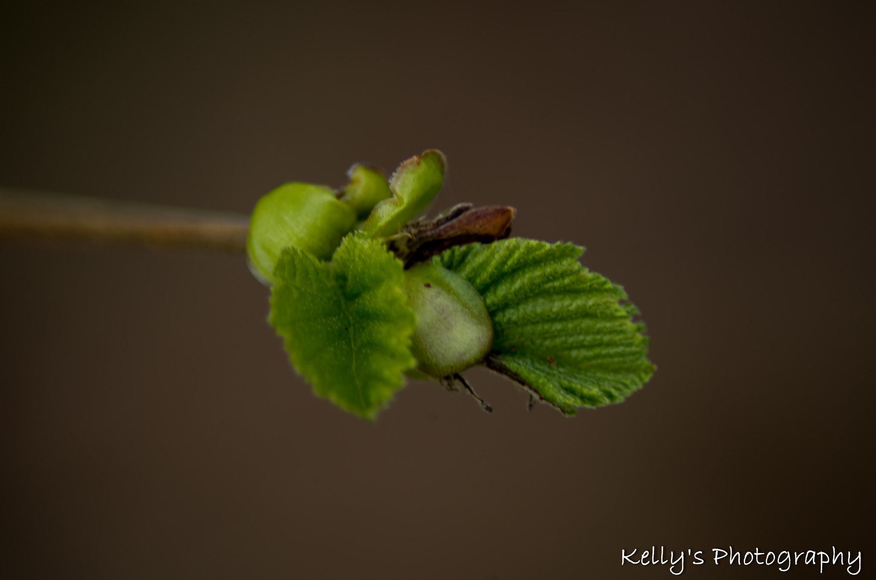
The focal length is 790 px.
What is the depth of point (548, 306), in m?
0.050
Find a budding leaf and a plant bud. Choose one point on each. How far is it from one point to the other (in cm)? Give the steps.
Budding leaf: at (556, 321), depth: about 5.1 cm
Plant bud: at (447, 321), depth: about 4.5 cm
Offset in the image plane: about 0.7 cm
Depth offset = 5.1 - 4.5 = 0.6 cm
Straight-line distance = sqrt(offset in the image plane^2 + depth offset^2) = sqrt(0.7^2 + 0.6^2) = 0.9 cm
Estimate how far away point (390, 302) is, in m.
0.043
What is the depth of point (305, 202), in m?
0.048
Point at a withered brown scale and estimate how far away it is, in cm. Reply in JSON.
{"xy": [451, 231], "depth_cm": 4.8}
